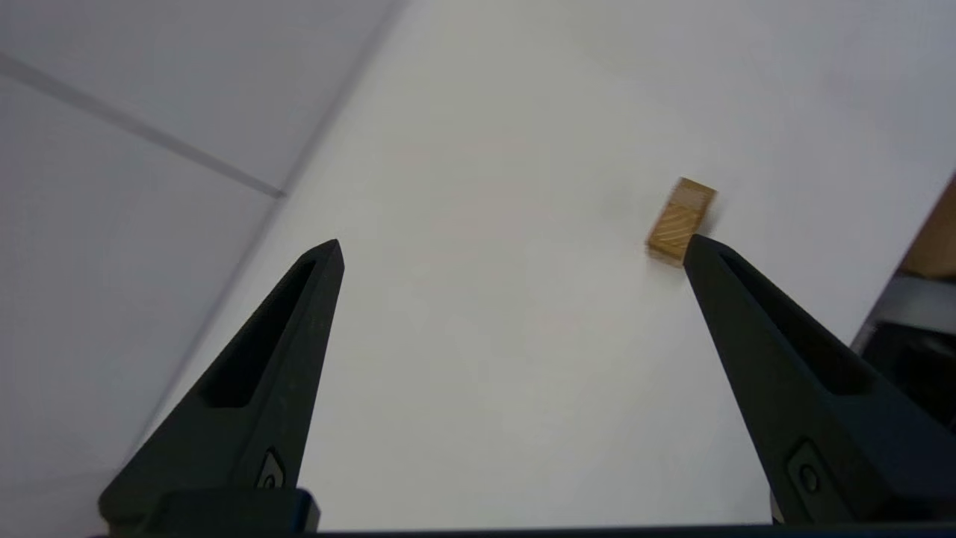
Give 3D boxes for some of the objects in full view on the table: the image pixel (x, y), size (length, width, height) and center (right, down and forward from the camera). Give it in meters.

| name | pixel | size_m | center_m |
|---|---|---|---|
| small wooden block | [686, 207] | [0.064, 0.030, 0.052] | [0.166, -0.035, 0.395] |

